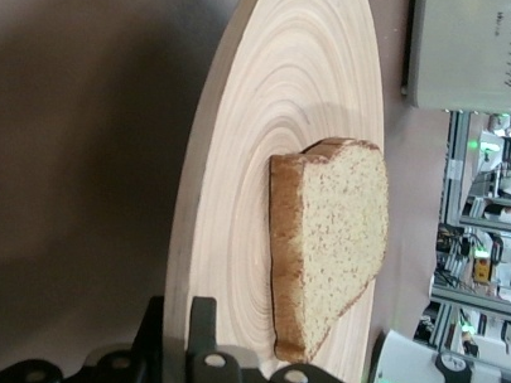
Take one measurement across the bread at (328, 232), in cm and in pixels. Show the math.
Real size ≈ 11.5 cm
Opposite edges: (326, 140), (331, 324)
Size in pixels = √((331 − 326)² + (324 − 140)²) = 184 px
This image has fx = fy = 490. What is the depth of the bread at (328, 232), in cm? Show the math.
Depth = focal length × real size ÷ size in pixels = 490 × 11.5 ÷ 184 = 30.6 cm
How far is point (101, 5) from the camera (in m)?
0.210
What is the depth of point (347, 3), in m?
0.281
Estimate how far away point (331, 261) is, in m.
0.298
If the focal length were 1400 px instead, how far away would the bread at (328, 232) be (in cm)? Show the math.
Depth = focal length × real size ÷ size in pixels = 1400 × 11.5 ÷ 184 = 87.5 cm
